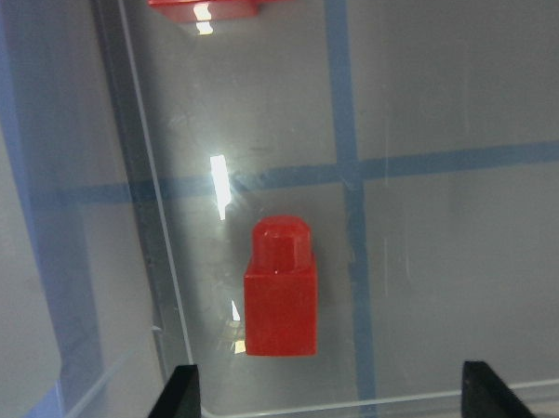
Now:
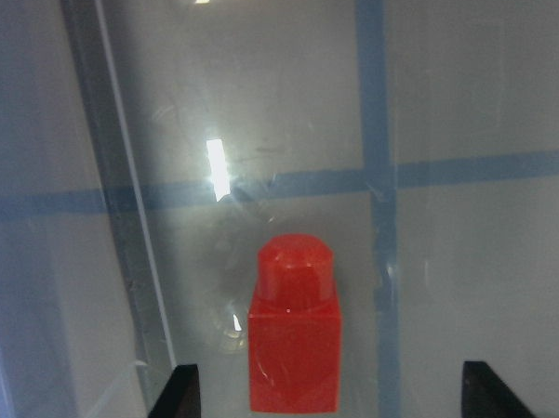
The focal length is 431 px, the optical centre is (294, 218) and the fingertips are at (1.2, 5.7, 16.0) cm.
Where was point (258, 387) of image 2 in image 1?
[253, 335]
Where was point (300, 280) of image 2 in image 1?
[285, 248]
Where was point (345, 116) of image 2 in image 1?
[320, 122]
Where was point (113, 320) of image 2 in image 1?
[135, 290]
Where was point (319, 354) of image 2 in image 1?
[300, 306]
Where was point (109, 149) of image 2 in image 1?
[133, 150]
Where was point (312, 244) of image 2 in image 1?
[294, 221]
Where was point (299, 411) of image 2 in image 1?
[285, 353]
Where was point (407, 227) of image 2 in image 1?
[374, 211]
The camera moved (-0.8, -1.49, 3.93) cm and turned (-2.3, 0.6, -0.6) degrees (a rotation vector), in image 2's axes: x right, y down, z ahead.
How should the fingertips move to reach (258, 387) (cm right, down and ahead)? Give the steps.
Match in image 1: (253, 335)
Lens distortion: small
Corrected for the turn = (253, 335) rotated by (2.3, -0.6, 0.6) degrees = (248, 316)
Disparity in y = 316 - 387 = -71 px
Pixels from centre = 316 - 218 = 98 px
Depth = (focal length * move down - pixels from centre * move ahead) / disparity = (431 * (-1.49) - 98 * 3.93) / (-71) = (-642.19 - 385.14) / (-71) = -1027.33 / (-71) = 14.5 cm
Right of the camera = (x - centre x) * depth / focal length = (258 - 294) * 14.5 / 431 = -1.2 cm
Down from the camera = (y - centre y) * depth / focal length = (387 - 218) * 14.5 / 431 = 5.7 cm
Offset = (right, down, depth) - fingertips = (-1.2, 5.7, 14.5) - (1.2, 5.7, 16.0) = (-2.4, 0.0, -1.5) cm
Is that point where the fingertips would close? maybe
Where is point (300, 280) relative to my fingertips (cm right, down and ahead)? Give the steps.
Match in image 1: (285, 248)
Lens distortion: small
Corrected for the turn = (285, 248) rotated by (2.3, -0.6, 0.6) degrees = (280, 231)
Disparity in y = 231 - 280 = -49 px
Pixels from centre = 231 - 218 = 13 px
Depth = (focal length * move down - pixels from centre * move ahead) / disparity = (431 * (-1.49) - 13 * 3.93) / (-49) = (-642.19 - 51.09) / (-49) = -693.28 / (-49) = 14.1 cm
Right of the camera = (x - centre x) * depth / focal length = (300 - 294) * 14.1 / 431 = 0.2 cm
Down from the camera = (y - centre y) * depth / focal length = (280 - 218) * 14.1 / 431 = 2.0 cm
Offset = (right, down, depth) - fingertips = (0.2, 2.0, 14.1) - (1.2, 5.7, 16.0) = (-1.0, -3.7, -1.9) cm
Is that point where the fingertips would close? no
